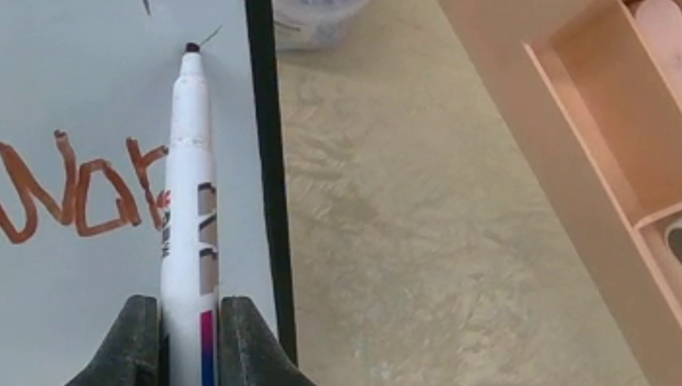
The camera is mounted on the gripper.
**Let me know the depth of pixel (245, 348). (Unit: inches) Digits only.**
4.4

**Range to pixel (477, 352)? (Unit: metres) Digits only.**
0.360

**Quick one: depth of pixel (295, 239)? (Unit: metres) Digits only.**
0.351

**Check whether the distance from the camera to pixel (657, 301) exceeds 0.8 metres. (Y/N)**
N

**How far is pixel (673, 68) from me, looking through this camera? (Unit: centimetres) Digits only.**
34.7

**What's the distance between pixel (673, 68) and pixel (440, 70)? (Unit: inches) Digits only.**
3.5

